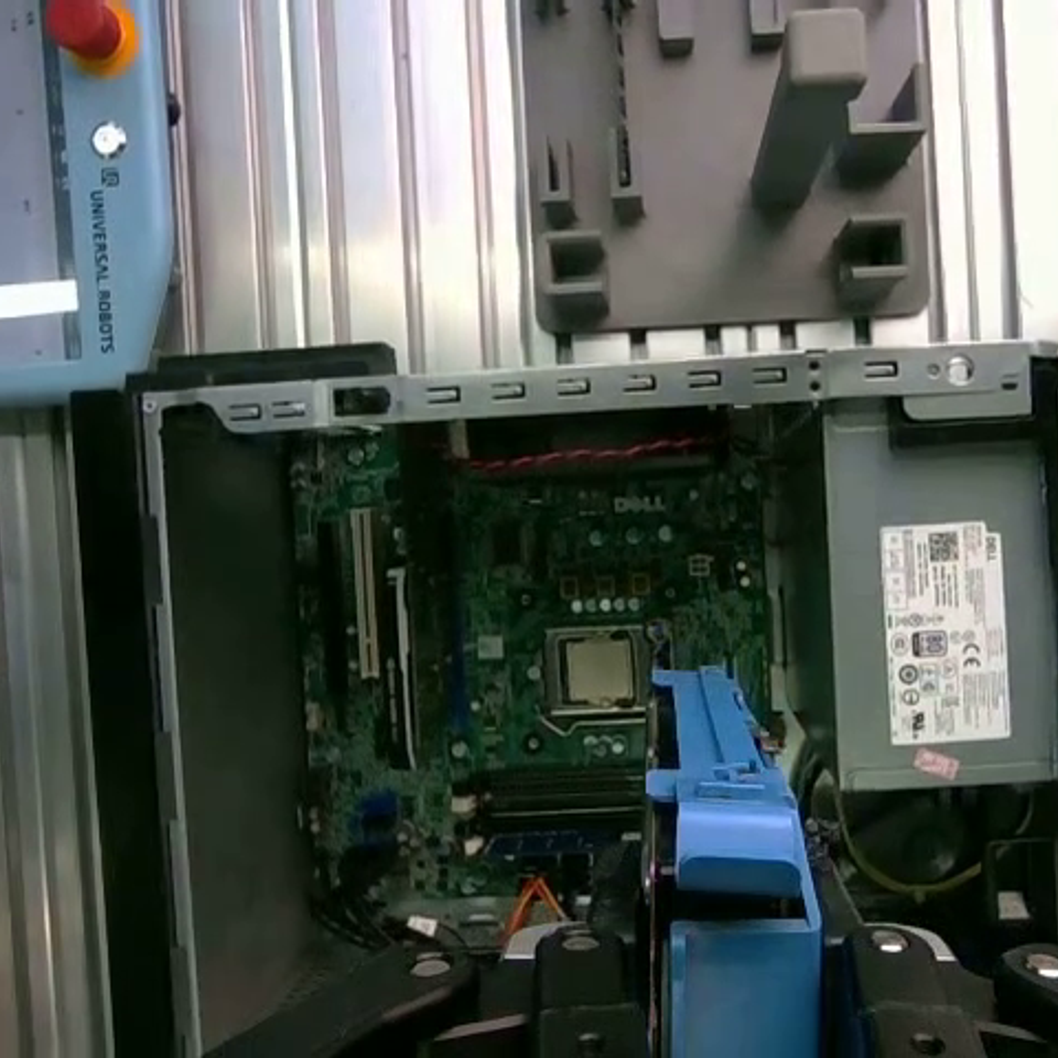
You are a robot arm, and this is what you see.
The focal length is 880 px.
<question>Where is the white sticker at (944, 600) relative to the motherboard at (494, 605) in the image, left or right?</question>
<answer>right</answer>
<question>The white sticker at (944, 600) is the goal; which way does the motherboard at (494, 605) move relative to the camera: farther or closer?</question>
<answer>closer</answer>
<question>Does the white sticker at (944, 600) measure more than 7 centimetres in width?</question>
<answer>no</answer>
